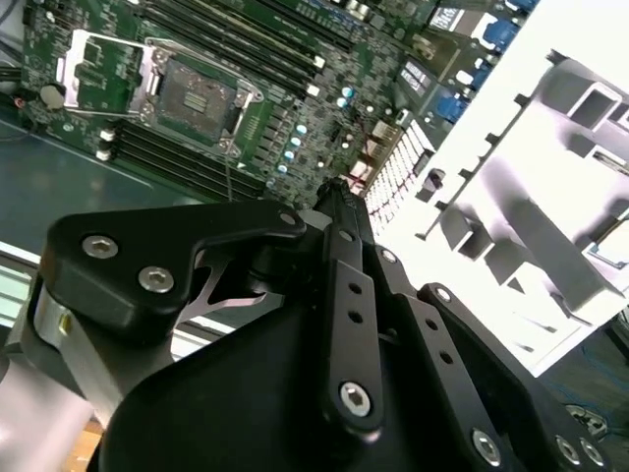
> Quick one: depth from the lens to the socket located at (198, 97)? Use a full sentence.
From where the picture was taken, the socket located at (198, 97) is about 33.1cm away.
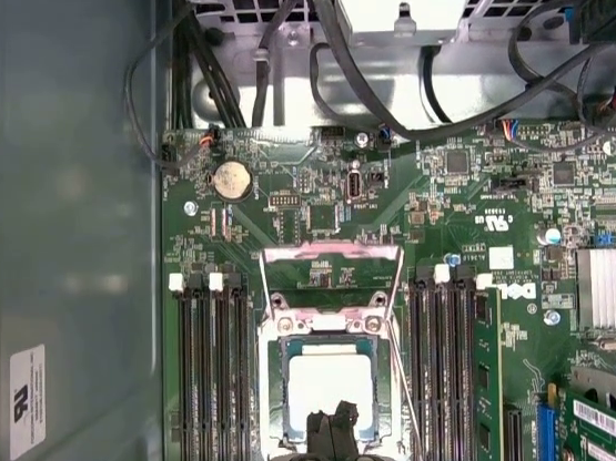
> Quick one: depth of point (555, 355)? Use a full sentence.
From where the picture was taken, point (555, 355) is about 23.7cm away.
